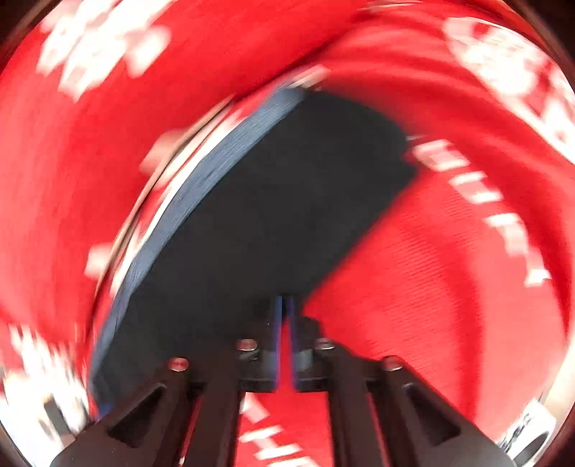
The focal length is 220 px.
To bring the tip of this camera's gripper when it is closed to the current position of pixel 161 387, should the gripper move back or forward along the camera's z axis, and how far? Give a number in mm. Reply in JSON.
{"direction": "back", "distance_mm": 77}

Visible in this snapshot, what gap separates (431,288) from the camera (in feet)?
0.385

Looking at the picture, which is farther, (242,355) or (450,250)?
(450,250)

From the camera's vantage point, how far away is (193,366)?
0.064m

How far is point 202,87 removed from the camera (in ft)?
0.681

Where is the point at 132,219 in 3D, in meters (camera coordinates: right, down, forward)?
(-0.242, -0.035, 0.291)

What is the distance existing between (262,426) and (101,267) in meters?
0.363

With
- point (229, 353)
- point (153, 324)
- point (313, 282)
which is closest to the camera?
point (229, 353)

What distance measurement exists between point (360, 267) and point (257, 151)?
13.7cm

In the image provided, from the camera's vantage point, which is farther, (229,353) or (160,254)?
(160,254)

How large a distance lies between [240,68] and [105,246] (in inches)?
13.19

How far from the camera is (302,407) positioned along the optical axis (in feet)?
0.409

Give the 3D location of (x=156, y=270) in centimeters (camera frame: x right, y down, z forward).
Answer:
(-14.0, 3.1, 21.2)

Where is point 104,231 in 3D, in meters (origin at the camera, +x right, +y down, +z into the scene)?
(-0.283, -0.016, 0.264)

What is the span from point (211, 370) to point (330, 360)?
40 millimetres

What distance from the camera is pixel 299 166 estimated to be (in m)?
0.174

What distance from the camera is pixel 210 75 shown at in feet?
0.655

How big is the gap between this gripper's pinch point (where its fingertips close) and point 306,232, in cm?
5.3

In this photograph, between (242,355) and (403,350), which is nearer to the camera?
(242,355)

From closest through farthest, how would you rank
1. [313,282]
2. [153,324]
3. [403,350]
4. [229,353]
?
[229,353] → [403,350] → [313,282] → [153,324]

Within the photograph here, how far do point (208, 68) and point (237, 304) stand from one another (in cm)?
25.7

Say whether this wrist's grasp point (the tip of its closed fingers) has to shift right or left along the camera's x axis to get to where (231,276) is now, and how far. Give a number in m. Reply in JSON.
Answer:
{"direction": "left", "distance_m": 0.044}

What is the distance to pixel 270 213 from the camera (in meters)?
0.173

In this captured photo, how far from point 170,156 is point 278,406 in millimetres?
313

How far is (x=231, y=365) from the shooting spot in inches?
2.58

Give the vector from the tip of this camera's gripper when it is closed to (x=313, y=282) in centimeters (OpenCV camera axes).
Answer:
(1.7, -0.9, 1.9)

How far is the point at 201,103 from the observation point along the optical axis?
22.5cm
